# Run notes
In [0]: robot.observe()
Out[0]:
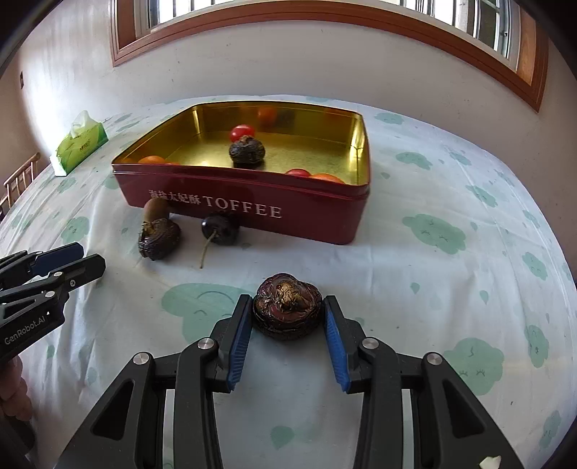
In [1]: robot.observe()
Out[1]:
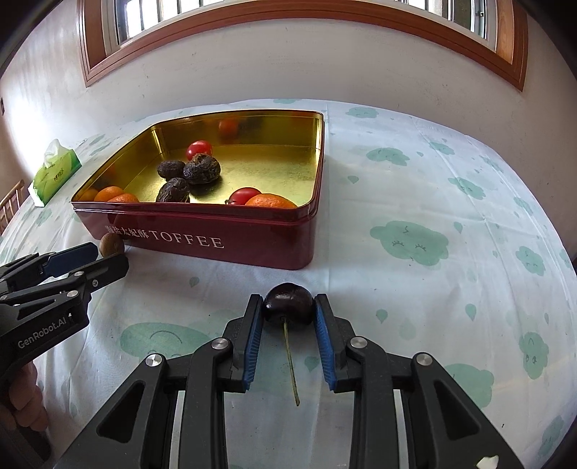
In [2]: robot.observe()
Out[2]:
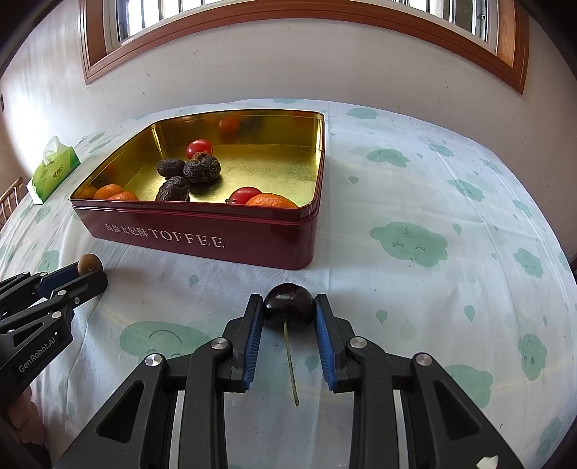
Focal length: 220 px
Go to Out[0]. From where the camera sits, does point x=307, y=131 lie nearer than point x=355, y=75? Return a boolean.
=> True
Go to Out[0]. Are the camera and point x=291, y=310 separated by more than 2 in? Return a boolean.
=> True
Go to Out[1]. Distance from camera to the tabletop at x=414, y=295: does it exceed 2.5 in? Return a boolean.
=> True
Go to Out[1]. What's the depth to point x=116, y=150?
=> ~12.9 in.
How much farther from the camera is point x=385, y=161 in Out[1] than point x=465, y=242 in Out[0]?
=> 2.9 in.
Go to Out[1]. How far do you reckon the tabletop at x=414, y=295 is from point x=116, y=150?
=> ~21.0 in.
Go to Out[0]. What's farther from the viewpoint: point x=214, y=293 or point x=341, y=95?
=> Point x=341, y=95.
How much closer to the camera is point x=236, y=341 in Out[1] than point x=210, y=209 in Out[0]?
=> 3.4 in.
